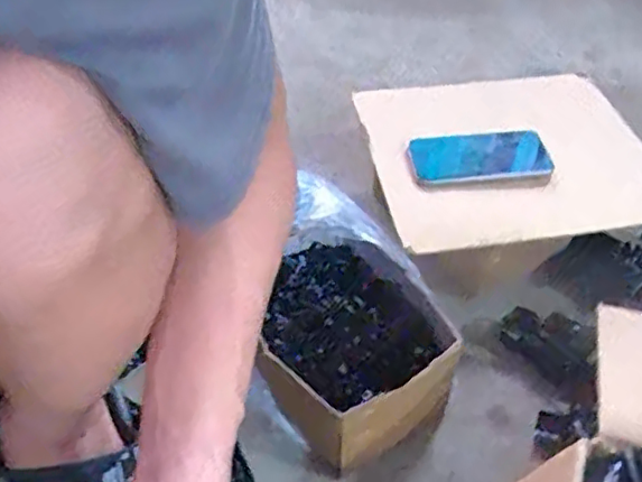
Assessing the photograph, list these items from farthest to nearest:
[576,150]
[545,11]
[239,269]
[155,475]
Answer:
[545,11] → [576,150] → [239,269] → [155,475]

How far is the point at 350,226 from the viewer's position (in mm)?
664

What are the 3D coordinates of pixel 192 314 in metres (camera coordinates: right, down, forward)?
(-0.076, 0.043, 0.390)

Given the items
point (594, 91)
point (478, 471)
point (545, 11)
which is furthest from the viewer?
point (545, 11)

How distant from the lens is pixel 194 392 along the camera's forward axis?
371 millimetres

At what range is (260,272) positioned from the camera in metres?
0.423

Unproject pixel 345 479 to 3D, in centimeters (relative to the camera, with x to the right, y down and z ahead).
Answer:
(2.1, 20.6, 57.1)

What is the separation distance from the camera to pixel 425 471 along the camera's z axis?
1.890 ft

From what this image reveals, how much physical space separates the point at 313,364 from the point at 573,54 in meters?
0.780

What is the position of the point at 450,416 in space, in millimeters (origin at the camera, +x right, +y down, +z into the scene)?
(120, 163, 612)

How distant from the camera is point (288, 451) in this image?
1.911 feet

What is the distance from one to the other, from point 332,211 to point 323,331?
124 millimetres

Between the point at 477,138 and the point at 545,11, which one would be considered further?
the point at 545,11

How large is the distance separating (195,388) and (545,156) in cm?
48.0

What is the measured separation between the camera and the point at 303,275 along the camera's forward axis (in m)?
0.654

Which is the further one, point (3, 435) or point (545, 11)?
point (545, 11)

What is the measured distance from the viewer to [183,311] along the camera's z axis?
0.391 m

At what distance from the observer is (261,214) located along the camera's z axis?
0.433 metres

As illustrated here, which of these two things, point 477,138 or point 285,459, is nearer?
point 285,459

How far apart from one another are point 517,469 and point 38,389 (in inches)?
16.05

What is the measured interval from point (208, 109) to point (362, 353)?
0.376 metres

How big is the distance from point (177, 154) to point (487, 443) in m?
0.444

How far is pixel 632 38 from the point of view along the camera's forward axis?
1.071 meters
